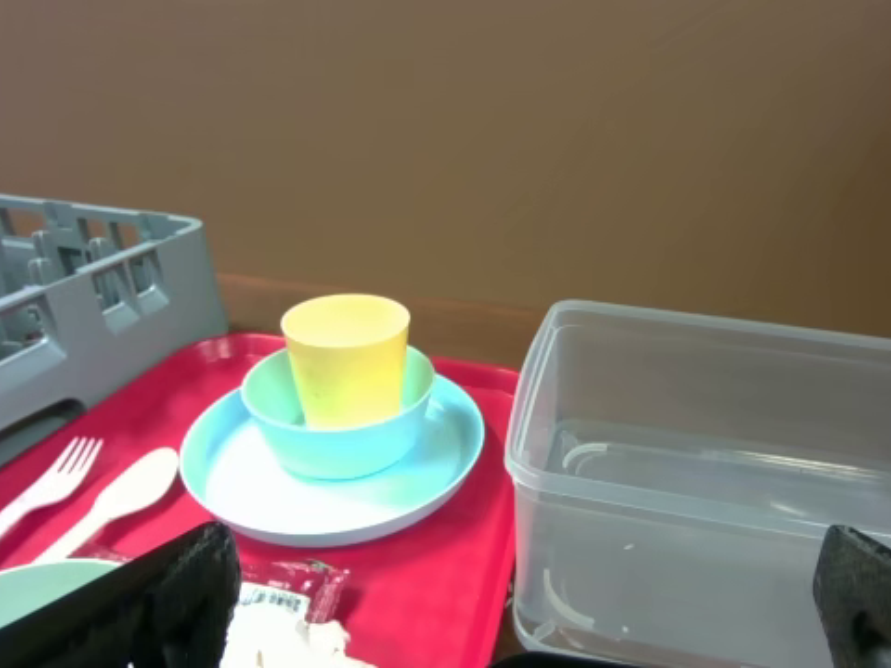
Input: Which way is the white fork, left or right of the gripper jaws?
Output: The answer is left.
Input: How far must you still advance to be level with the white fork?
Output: Approximately 199 mm.
